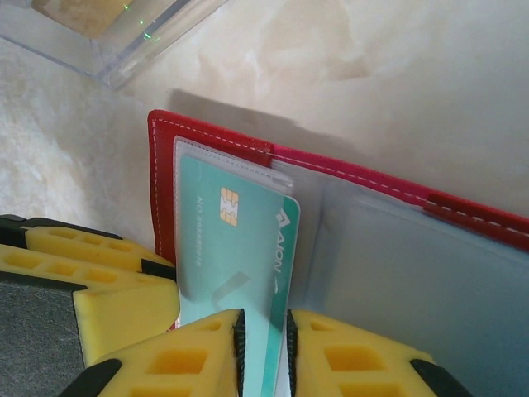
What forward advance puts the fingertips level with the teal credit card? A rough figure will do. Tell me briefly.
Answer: 2 cm.
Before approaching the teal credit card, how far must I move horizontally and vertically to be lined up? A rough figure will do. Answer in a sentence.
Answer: The move is 1 cm left and 2 cm up.
